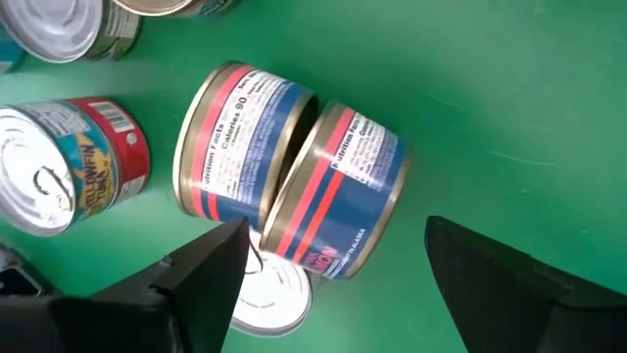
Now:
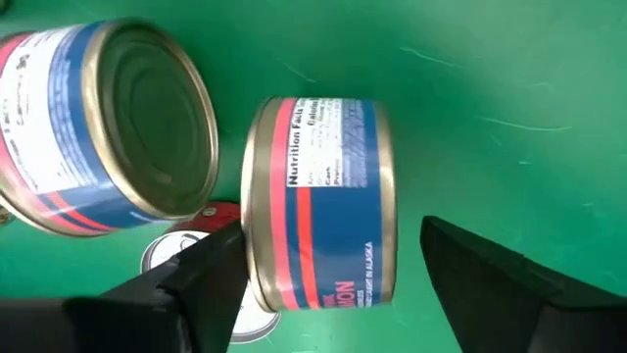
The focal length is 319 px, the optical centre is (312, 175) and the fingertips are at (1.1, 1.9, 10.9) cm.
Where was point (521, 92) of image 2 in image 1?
[521, 132]
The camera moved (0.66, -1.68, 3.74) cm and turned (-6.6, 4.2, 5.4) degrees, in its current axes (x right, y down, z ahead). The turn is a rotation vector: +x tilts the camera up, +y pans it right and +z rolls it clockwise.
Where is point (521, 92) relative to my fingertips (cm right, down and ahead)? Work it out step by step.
Match in image 1: (521, 132)
Lens distortion: small
Corrected for the turn = (521, 132) rotated by (6.6, -4.2, -5.4) degrees = (487, 78)
Disparity in x = 487 − 521 = -34 px
Pixels from centre = 487 − 312 = 175 px
Depth = (focal length × move right − pixels from centre × move ahead) ÷ disparity = (319 × 0.66 − 175 × 3.74) ÷ (-34) = (210.54 − 654.5) ÷ (-34) = -443.96 ÷ (-34) = 13.1 cm
Right of the camera ≈ 8.8 cm
Down from the camera ≈ -3.4 cm
Offset = (right, down, depth) − fingertips = (8.8, -3.4, 13.1) − (1.1, 1.9, 10.9) = (7.7, -5.3, 2.2) cm
Between the fingers? no
